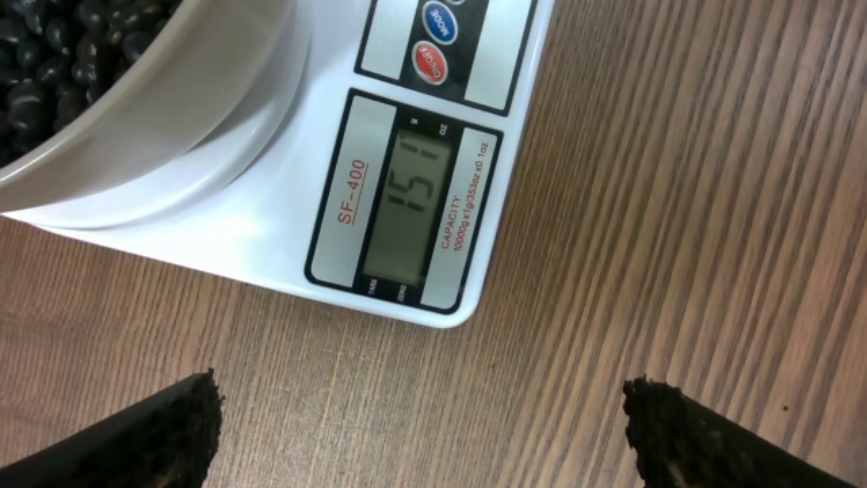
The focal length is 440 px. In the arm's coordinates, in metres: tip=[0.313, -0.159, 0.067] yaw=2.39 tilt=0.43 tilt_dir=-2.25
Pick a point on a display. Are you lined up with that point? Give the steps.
Display: at (411, 205)
Going straight down, the gripper lands at: (437, 334)
Offset right in the picture ≈ -0.010 m
Offset up in the picture ≈ 0.047 m
Picture right, in the arm's axes = (cos(yaw), sin(yaw)) = (cos(2.39), sin(2.39)) = (-0.731, 0.683)
Picture up, in the arm's axes = (-sin(yaw), cos(yaw)) = (-0.683, -0.731)
Move = offset right · picture right + offset up · picture up = -0.010 · (-0.731, 0.683) + 0.047 · (-0.683, -0.731) = (-0.025, -0.041) m
New position = tip + move = (0.313, -0.159) + (-0.025, -0.041) = (0.288, -0.200) m
Distance to move = √((-0.025)² + (-0.041)²) = 0.048 m
Lined up (within 0.02 m)? 0.048 ≥ 0.02, so no
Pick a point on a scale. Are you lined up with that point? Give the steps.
Scale: at (374, 126)
Going straight down, the gripper lands at: (437, 334)
Offset right in the picture ≈ -0.022 m
Offset up in the picture ≈ 0.074 m
Picture right, in the arm's axes = (cos(yaw), sin(yaw)) = (cos(2.39), sin(2.39)) = (-0.731, 0.683)
Picture up, in the arm's axes = (-sin(yaw), cos(yaw)) = (-0.683, -0.731)
Move = offset right · picture right + offset up · picture up = -0.022 · (-0.731, 0.683) + 0.074 · (-0.683, -0.731) = (-0.034, -0.069) m
New position = tip + move = (0.313, -0.159) + (-0.034, -0.069) = (0.279, -0.228) m
Distance to move = √((-0.034)² + (-0.069)²) = 0.077 m
Lined up (within 0.02 m)? 0.077 ≥ 0.02, so no
